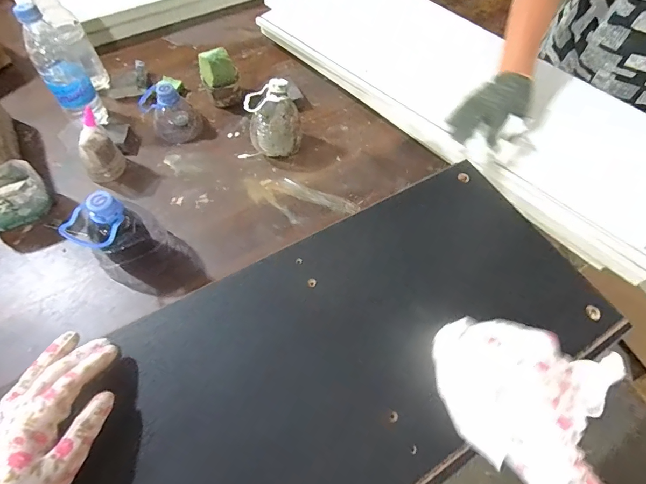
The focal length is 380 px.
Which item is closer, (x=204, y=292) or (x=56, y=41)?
(x=204, y=292)

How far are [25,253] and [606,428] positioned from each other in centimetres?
162.7

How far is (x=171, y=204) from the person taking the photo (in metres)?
0.645

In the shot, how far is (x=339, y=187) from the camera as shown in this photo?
67.3 centimetres

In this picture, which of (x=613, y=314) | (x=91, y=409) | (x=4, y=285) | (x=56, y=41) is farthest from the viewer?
(x=56, y=41)

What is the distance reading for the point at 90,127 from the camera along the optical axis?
616mm

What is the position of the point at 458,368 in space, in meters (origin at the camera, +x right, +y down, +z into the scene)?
(0.138, 0.128, 0.391)

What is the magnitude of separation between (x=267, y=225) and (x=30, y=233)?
36.8 cm

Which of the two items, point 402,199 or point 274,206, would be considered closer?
point 402,199

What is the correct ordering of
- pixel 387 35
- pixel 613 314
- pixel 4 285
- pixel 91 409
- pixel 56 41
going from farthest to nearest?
pixel 387 35 → pixel 56 41 → pixel 4 285 → pixel 613 314 → pixel 91 409

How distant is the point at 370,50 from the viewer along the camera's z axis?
779 mm

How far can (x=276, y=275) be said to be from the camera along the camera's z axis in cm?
44.5

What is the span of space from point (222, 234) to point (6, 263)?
12.40 inches

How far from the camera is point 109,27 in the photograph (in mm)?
831

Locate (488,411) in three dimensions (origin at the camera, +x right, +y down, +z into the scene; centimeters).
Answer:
(15.6, 15.9, 36.2)

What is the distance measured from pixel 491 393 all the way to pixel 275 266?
0.844 ft

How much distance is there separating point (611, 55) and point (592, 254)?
0.429 meters

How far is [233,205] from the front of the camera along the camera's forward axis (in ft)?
2.132

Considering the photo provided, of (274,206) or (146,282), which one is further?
(274,206)

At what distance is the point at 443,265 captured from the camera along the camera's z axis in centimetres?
49.4

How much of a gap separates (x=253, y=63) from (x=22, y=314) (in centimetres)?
62.7

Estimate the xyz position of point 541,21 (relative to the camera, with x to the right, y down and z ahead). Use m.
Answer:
(0.397, -0.401, 0.657)

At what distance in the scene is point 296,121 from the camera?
0.663 m
